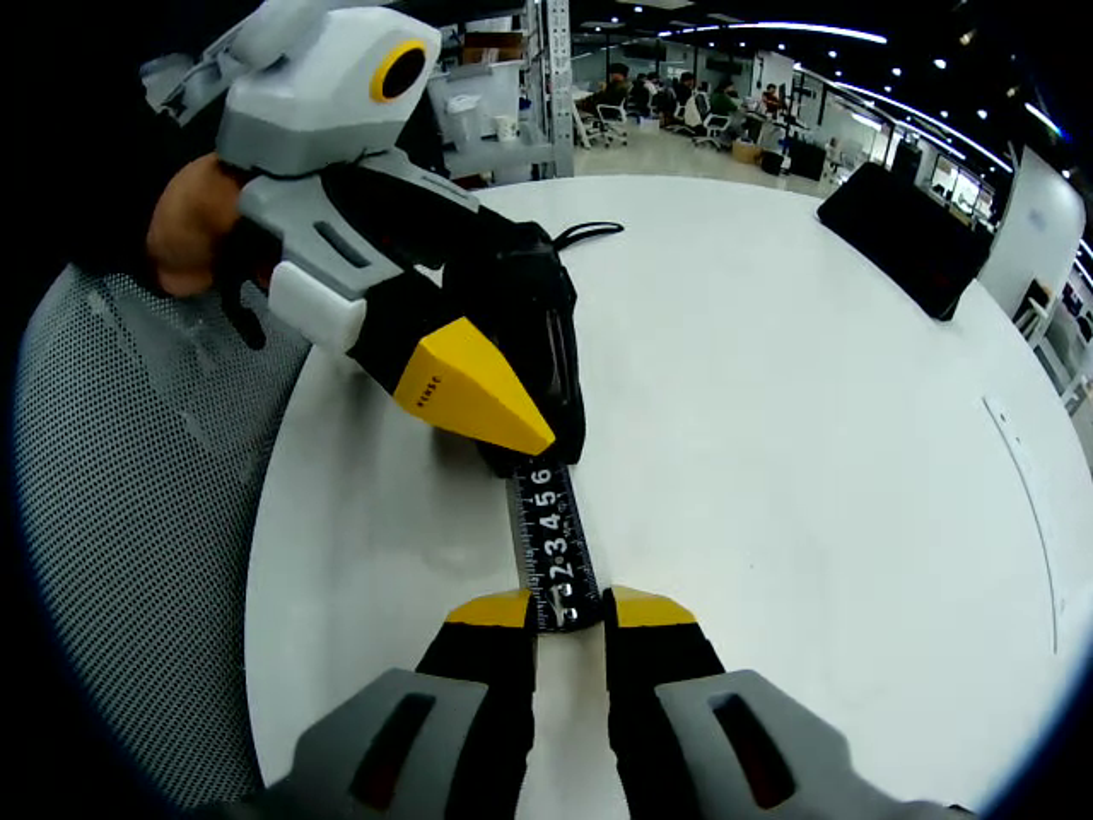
The tape measure at <552, 547> width?
[a] 1cm
[b] 8cm
[c] 4cm
[d] 2cm
=> d
